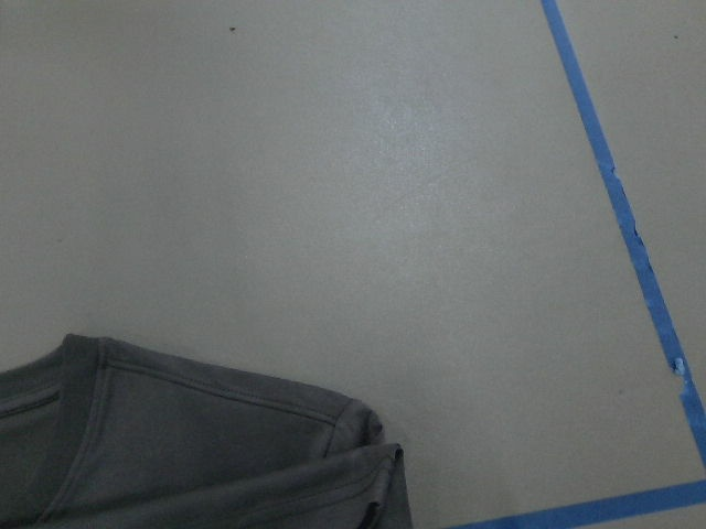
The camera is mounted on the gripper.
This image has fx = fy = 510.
Operator: How much is the distance from the surface at x=46, y=146 to the surface at x=313, y=496, in mm? Roughly is fine.
Robot: The vector from the surface at x=46, y=146 to the surface at x=313, y=496 has a length of 264 millimeters.
Operator: Hey, which is nearer the camera, the surface at x=378, y=215 or the surface at x=313, y=496?
Robot: Between the surface at x=378, y=215 and the surface at x=313, y=496, the one closer to the camera is the surface at x=313, y=496.
Operator: When you look at this photo, can you tell me which of the two, the surface at x=442, y=342 or the surface at x=13, y=66, is positioned farther away from the camera that took it?
Robot: Checking the surface at x=442, y=342 against the surface at x=13, y=66, the farther from the camera turns out to be the surface at x=13, y=66.
Operator: Camera distance of the surface at x=576, y=304, in mm? Roughly is fine.
Robot: The surface at x=576, y=304 sits 280 millimeters from the camera.
Operator: farther from camera: the surface at x=46, y=146 or the surface at x=656, y=482?
Robot: Of the surface at x=46, y=146 and the surface at x=656, y=482, the camera is farther from the surface at x=46, y=146.
